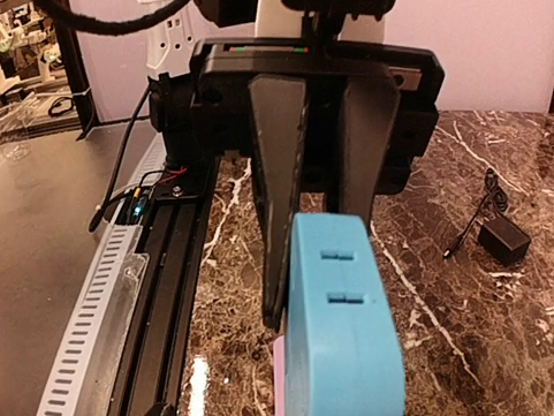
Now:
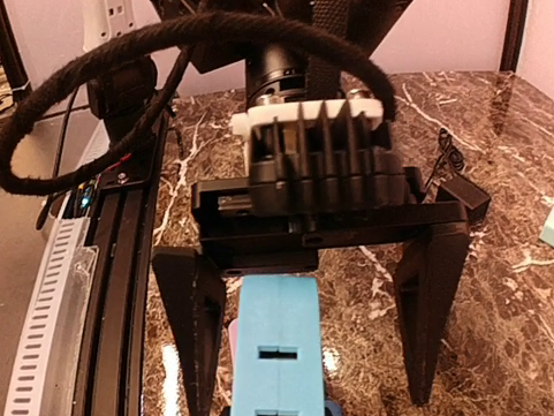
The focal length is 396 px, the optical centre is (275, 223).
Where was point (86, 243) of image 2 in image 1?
[137, 250]
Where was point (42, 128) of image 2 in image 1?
[99, 134]
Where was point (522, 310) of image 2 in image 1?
[551, 352]
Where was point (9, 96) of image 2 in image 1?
[68, 99]
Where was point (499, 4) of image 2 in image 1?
[551, 45]
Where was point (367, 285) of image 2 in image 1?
[406, 315]
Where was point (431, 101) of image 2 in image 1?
[480, 141]
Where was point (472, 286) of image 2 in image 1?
[506, 325]
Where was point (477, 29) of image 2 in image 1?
[529, 70]
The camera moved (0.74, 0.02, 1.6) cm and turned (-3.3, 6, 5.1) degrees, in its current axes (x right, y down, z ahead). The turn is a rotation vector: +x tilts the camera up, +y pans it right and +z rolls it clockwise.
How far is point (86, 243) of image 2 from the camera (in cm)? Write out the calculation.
In image 1: (137, 250)
Lens distortion: too large to triangulate
Depth by eye ≈ 39.5 cm
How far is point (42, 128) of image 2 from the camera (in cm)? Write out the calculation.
In image 1: (99, 134)
Lens distortion: too large to triangulate
Depth by eye ≈ 63.1 cm
